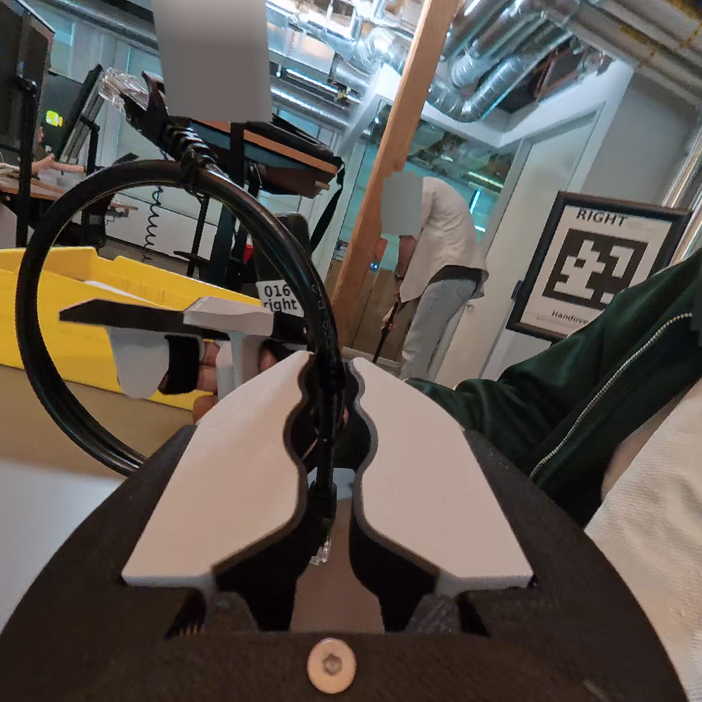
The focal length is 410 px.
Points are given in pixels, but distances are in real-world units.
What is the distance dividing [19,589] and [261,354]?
6.49 inches

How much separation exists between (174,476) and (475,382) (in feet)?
1.29

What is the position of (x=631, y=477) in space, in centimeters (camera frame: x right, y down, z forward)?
(18.9, 8.7, 27.5)

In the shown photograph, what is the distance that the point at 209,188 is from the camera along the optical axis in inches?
5.02

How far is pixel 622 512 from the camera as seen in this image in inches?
10.49

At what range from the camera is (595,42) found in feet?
8.15

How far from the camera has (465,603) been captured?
0.192 feet

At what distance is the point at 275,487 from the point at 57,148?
168.6 centimetres

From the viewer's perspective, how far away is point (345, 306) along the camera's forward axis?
10.005 feet

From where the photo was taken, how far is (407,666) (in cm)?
4.6

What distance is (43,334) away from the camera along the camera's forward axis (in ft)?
1.21

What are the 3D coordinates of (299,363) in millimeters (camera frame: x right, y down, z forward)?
(-15, 5, 118)

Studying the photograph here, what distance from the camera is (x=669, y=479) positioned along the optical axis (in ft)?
0.85

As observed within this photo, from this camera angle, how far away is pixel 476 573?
0.06 metres

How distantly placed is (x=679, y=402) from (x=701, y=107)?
11.230ft

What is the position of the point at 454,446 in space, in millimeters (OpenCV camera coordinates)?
(22, 22, 88)

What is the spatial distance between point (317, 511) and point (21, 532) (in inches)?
7.55

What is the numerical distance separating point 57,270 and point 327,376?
0.47 metres
